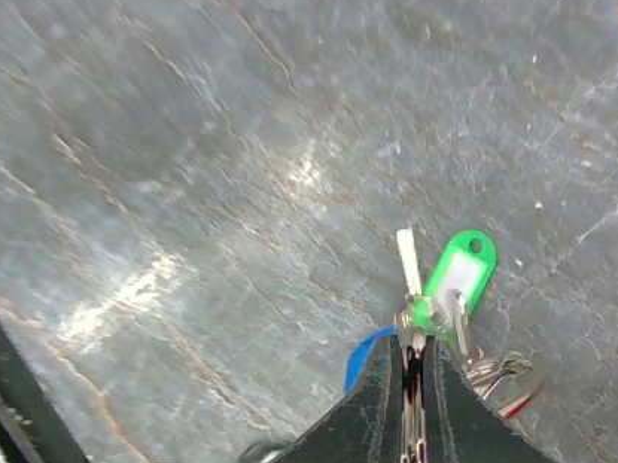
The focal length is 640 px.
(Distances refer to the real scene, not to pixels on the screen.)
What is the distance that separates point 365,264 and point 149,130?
0.109 metres

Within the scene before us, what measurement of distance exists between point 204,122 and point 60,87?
0.211 ft

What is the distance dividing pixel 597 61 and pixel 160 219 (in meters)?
0.199

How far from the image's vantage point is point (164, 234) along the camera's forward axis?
0.944 ft

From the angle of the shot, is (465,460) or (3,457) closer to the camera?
(465,460)

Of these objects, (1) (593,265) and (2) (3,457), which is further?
(2) (3,457)

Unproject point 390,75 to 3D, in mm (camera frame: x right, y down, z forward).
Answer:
(36, -67, 278)

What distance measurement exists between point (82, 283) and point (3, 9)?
12.3 cm

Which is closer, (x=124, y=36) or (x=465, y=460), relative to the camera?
(x=465, y=460)

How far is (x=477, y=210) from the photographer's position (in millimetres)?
266

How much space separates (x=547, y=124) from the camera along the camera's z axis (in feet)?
0.869

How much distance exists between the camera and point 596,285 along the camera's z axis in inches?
10.03

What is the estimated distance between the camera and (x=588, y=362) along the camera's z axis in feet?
0.828

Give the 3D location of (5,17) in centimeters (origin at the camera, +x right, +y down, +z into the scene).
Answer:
(-12.7, -9.1, 30.9)

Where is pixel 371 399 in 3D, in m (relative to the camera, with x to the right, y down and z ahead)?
(0.010, 0.027, 0.103)

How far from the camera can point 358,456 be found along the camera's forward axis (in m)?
0.080

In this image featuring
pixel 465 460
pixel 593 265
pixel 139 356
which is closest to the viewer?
pixel 465 460

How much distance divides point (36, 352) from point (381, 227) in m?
0.156

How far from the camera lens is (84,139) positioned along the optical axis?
0.976 feet

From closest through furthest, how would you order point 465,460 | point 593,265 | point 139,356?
point 465,460 → point 593,265 → point 139,356

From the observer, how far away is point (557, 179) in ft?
0.859

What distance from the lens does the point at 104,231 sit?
0.959 feet

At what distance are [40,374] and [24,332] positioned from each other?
0.062 feet
